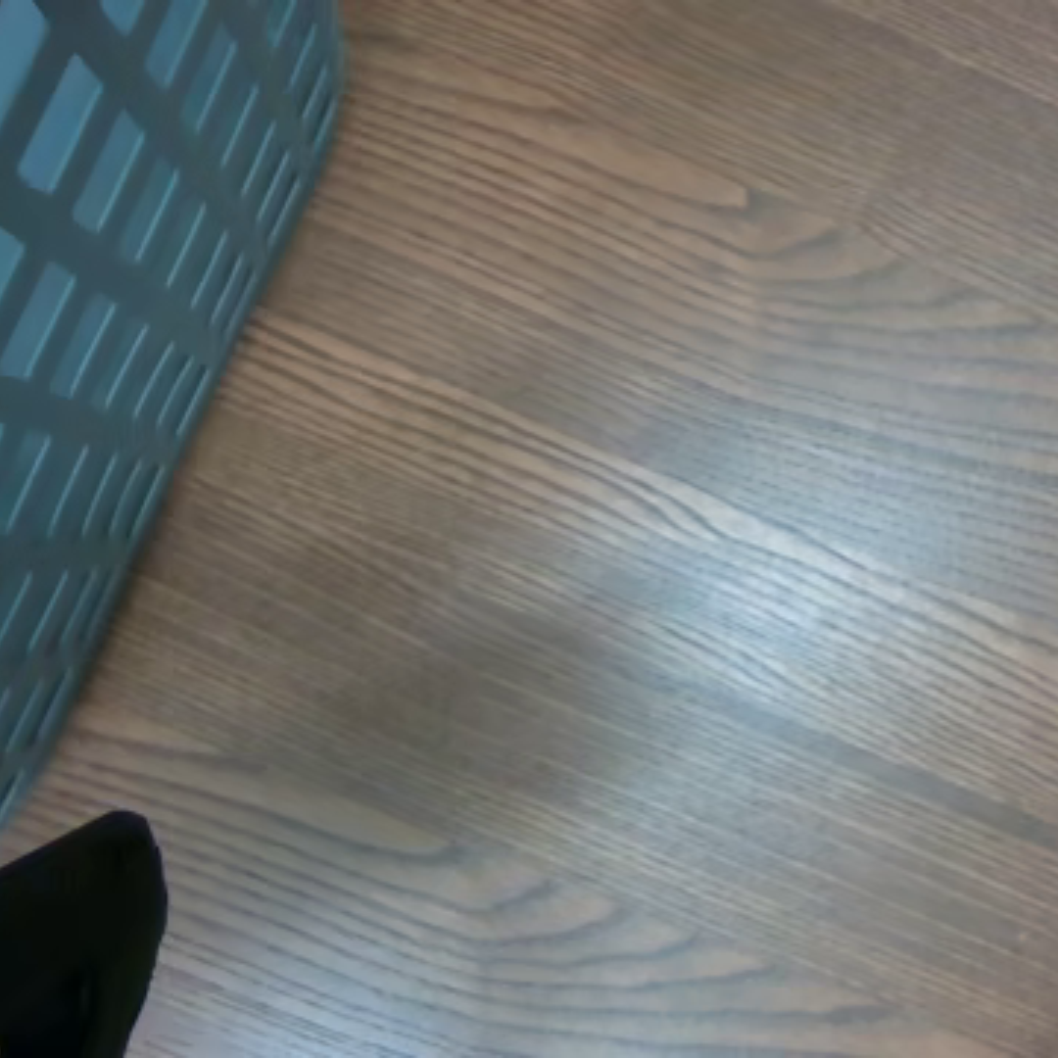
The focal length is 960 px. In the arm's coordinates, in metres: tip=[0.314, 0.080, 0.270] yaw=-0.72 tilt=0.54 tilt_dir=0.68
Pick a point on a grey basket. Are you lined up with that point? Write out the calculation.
Grey basket: at (13, 171)
Going straight down, the gripper lands at: (571, 672)
Offset right in the image ~ -0.111 m
Offset up in the image ~ 0.106 m
Image right, in the arm's axes = (cos(yaw), sin(yaw)) = (cos(-0.72), sin(-0.72)) = (0.752, -0.659)
Image up, in the arm's axes = (-sin(yaw), cos(yaw)) = (0.659, 0.752)
Move = offset right * image right + offset up * image up = -0.111 * (0.752, -0.659) + 0.106 * (0.659, 0.752) = (-0.014, 0.153) m
Goal = tip + move = (0.314, 0.080) + (-0.014, 0.153) = (0.300, 0.233) m
Distance to move = sqrt((-0.014)**2 + 0.153**2) = 0.154 m
Lined up (within 0.02 m)? 0.154 >= 0.02, so no
